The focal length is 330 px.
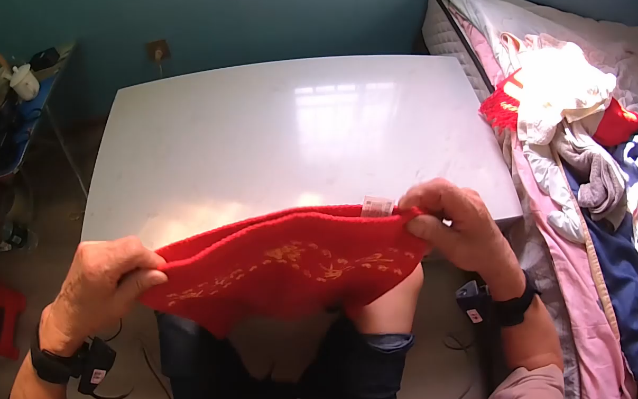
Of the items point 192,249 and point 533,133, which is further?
point 533,133

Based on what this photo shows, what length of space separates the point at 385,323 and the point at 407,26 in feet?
3.279

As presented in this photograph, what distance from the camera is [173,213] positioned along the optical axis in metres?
0.604

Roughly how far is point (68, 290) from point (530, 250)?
761 mm

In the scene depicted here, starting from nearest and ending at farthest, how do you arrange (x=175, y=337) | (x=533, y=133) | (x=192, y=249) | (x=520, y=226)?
(x=192, y=249), (x=175, y=337), (x=533, y=133), (x=520, y=226)

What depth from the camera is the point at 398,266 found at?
35.1 centimetres

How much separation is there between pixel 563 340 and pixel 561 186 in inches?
11.86

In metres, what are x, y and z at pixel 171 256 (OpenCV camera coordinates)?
(-0.137, 0.053, 0.277)

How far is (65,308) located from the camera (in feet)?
0.690

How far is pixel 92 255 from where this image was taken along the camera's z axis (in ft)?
0.714

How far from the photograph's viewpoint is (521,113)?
573mm

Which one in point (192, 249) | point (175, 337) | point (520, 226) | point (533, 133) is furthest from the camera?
point (520, 226)

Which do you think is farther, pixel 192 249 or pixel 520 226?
pixel 520 226

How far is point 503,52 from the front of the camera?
2.141 feet

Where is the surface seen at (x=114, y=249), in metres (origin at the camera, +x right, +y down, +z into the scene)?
(-0.170, 0.042, 0.230)

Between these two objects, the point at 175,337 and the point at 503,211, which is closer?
the point at 175,337

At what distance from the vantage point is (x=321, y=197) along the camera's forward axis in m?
0.617

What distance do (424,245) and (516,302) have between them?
133mm

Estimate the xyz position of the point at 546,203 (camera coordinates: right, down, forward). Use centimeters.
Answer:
(45.5, 1.0, 53.2)

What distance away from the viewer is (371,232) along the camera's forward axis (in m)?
0.292

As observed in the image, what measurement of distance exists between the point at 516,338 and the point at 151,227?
0.639 meters

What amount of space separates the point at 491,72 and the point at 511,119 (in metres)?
0.156

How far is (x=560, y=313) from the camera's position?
475 millimetres
